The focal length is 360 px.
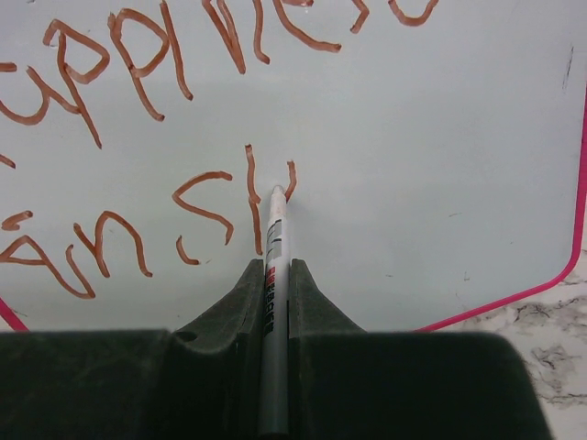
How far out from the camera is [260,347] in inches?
4.00

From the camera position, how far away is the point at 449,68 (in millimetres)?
176

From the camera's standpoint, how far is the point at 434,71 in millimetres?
176

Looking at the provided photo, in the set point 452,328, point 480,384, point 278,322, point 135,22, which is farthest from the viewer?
point 452,328

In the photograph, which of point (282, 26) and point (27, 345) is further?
point (282, 26)

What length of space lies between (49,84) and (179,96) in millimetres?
55

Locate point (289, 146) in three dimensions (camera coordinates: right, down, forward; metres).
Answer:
(-0.003, -0.038, 0.181)

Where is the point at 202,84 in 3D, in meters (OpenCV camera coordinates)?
(-0.043, -0.062, 0.163)

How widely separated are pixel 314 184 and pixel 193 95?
2.91 inches

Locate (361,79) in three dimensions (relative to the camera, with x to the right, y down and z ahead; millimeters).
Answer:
(32, -69, 172)

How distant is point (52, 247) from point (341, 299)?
166 mm

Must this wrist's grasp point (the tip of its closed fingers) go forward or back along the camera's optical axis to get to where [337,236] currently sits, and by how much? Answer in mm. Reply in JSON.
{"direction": "forward", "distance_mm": 59}

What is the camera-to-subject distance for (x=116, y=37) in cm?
15.0

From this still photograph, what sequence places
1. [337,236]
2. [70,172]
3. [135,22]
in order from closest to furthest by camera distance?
[135,22] < [70,172] < [337,236]

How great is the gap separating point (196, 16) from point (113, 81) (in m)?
0.05

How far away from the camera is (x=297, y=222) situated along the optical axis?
201mm

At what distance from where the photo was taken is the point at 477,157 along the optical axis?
20.0 centimetres

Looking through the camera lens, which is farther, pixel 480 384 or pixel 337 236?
pixel 337 236

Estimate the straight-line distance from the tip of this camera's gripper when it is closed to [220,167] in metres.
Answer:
0.07

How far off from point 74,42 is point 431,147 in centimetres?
17.5

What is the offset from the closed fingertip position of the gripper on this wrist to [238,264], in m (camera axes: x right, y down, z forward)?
(-0.027, 0.005, 0.059)

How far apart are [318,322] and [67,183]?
0.15 metres

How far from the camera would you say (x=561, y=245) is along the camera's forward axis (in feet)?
0.79

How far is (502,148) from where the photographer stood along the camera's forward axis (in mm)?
200

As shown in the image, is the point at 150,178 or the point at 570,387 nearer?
the point at 150,178

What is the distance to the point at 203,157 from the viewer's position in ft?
0.58

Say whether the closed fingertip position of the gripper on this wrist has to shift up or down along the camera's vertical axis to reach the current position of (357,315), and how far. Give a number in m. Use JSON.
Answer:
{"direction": "down", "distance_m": 0.042}
